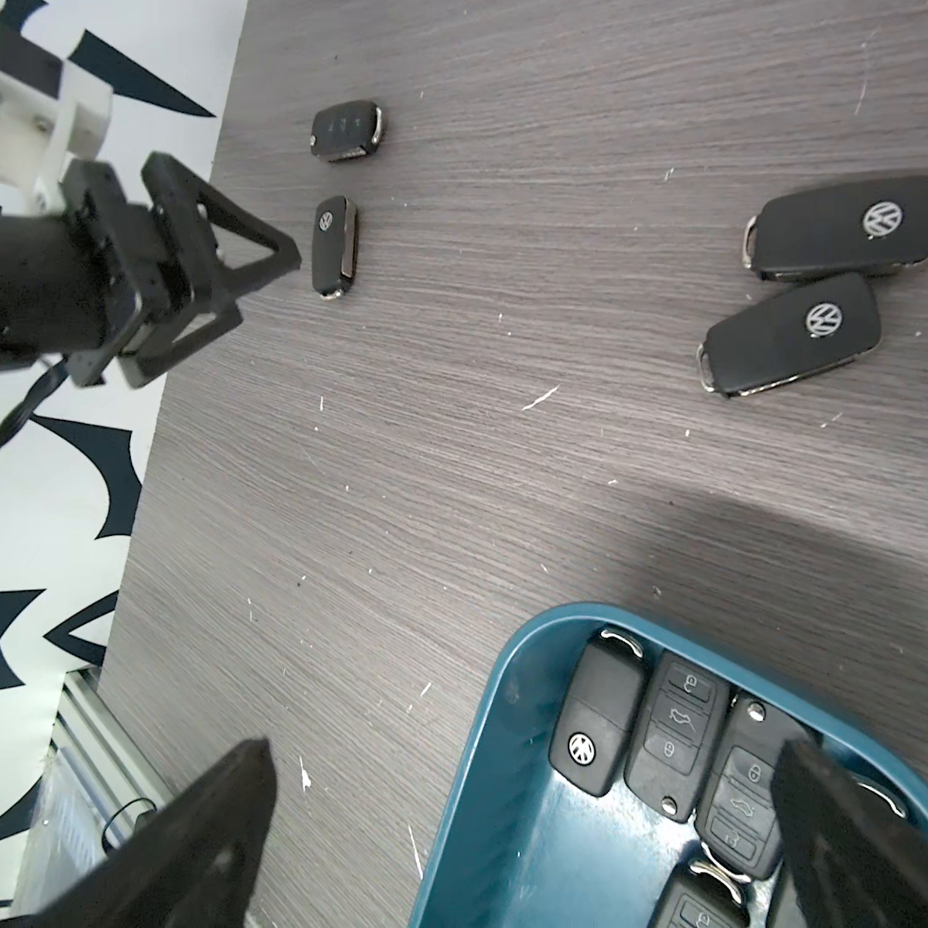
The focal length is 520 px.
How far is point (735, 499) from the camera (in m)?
0.234
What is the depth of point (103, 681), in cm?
54.0
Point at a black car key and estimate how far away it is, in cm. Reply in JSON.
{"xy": [811, 326], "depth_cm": 20.8}
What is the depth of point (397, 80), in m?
0.383
